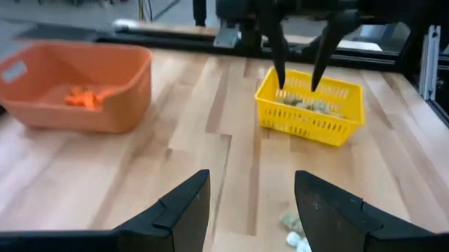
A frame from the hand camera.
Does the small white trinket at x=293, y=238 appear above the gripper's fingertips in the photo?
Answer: no
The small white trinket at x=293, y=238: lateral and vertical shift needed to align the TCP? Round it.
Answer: 5 cm right, 12 cm down
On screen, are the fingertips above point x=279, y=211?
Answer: yes
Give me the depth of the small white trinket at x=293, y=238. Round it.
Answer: 25 cm
